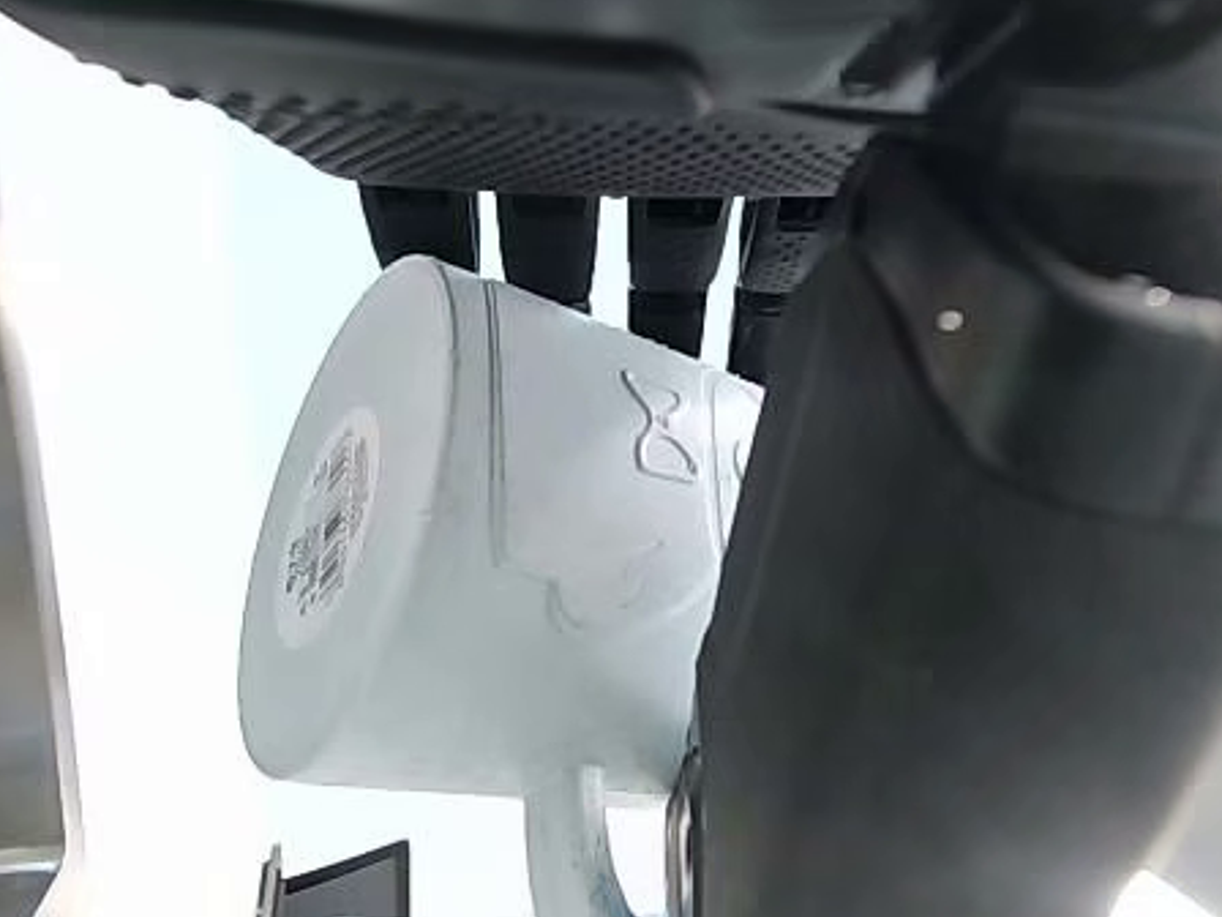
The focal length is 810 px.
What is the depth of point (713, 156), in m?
0.073
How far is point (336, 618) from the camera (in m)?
0.089
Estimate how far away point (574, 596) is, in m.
0.086
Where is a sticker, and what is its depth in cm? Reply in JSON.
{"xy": [325, 536], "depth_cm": 9.9}
